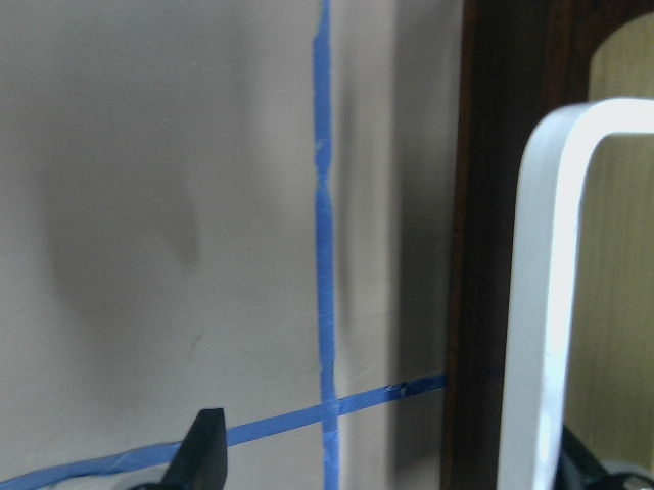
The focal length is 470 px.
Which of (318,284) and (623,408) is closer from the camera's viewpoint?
(623,408)

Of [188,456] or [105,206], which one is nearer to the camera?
[188,456]

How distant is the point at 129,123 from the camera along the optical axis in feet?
0.686

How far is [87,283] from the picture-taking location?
0.211 metres

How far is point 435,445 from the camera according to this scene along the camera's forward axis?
31.4cm

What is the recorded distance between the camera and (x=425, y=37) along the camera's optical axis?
0.879ft

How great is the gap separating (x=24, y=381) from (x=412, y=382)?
20.9cm

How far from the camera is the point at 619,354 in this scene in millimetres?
185

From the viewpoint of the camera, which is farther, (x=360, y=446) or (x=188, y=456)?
(x=360, y=446)

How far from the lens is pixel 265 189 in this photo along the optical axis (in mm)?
240

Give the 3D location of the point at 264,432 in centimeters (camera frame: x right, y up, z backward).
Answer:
(-3.7, -10.3, -25.9)

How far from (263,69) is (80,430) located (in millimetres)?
191

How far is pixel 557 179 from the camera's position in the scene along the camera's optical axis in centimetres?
14.0

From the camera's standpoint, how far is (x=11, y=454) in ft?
0.681

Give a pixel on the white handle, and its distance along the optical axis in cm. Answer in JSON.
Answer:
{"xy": [553, 285], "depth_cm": 13.8}

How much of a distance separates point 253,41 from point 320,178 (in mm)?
74

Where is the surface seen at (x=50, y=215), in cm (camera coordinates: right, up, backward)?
(-12.0, 1.2, -20.1)

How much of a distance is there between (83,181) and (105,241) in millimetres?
28
